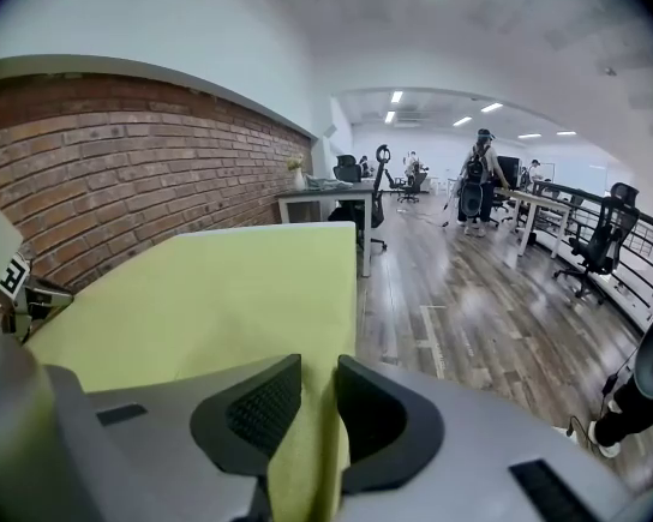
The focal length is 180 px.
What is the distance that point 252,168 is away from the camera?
1.21m

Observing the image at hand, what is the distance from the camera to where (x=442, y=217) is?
133.77 inches

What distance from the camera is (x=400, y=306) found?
1219mm

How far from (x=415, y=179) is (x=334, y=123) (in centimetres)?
370.7

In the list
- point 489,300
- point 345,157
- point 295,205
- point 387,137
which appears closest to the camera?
point 489,300

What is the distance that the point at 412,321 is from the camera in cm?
108.5

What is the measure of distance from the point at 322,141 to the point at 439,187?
4791 mm

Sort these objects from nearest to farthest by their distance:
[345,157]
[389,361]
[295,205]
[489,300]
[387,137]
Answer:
1. [389,361]
2. [489,300]
3. [295,205]
4. [345,157]
5. [387,137]

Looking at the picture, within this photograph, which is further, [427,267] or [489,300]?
[427,267]

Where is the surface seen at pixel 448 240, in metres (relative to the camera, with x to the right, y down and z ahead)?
(1.696, -0.299, 2.269)

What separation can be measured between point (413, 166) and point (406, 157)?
47.9cm

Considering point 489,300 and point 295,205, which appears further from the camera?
point 295,205

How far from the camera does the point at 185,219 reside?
71.3 centimetres

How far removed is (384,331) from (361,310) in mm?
241

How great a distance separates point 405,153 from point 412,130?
2.494 feet

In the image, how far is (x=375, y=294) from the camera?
4.517ft

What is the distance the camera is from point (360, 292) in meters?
1.42

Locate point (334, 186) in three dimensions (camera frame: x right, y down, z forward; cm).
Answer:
(6.4, -59.5, 139.7)

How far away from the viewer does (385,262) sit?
1846 millimetres

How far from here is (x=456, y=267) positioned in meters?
1.64

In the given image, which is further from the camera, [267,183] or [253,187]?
[267,183]

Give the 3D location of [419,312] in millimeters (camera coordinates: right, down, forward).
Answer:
(641, 349, 1143)

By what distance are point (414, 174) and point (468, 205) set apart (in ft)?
10.80
